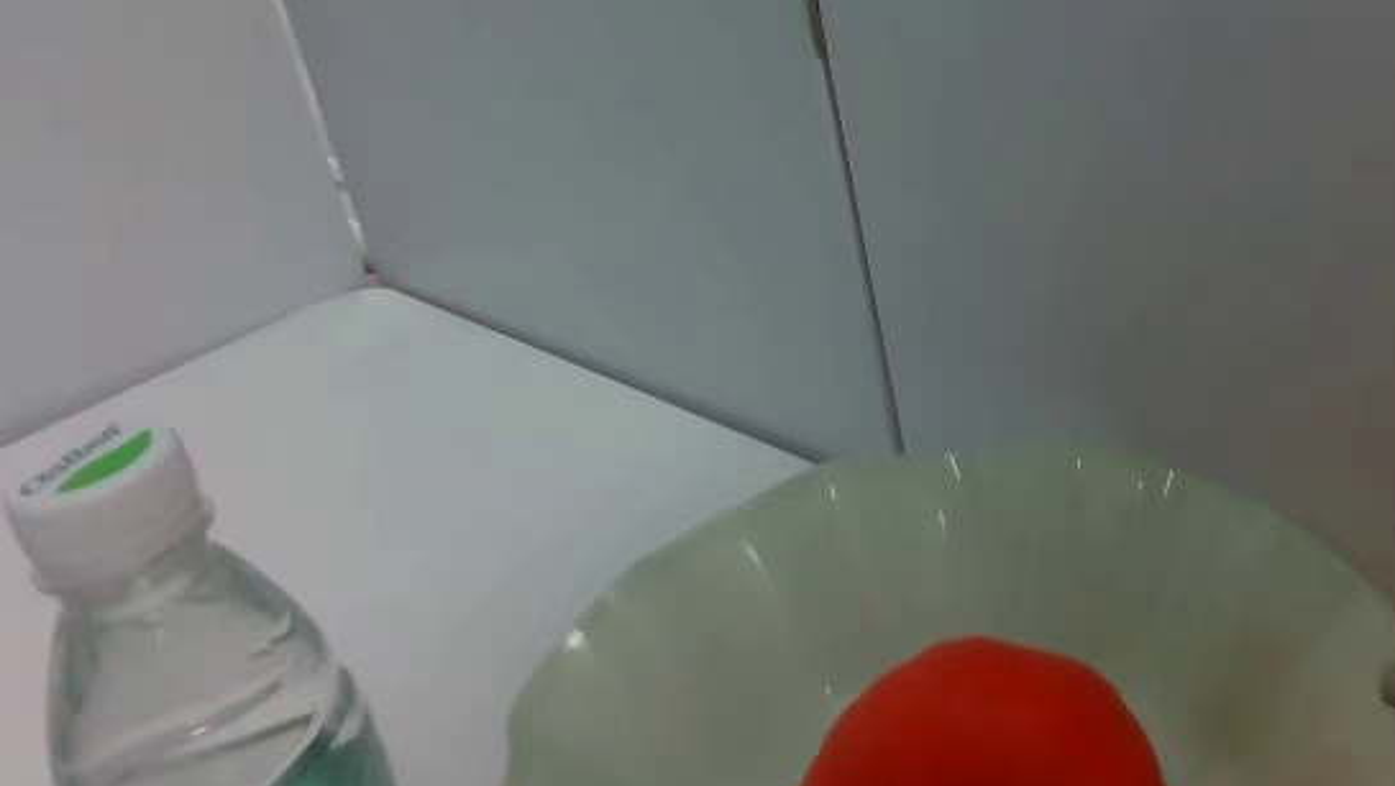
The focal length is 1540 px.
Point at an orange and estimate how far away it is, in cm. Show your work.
Position in the image: (973, 746)
Edge pixels: (828, 736), (1145, 736)
Apparent size = 1145 − 828 = 317 px
True size ≈ 7.2 cm
Distance from the camera = focal length × true size / apparent size = 1540 × 7.2 / 317 = 35.0 cm
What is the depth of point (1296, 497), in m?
0.420
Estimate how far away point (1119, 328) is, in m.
0.443
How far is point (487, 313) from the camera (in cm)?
75.0
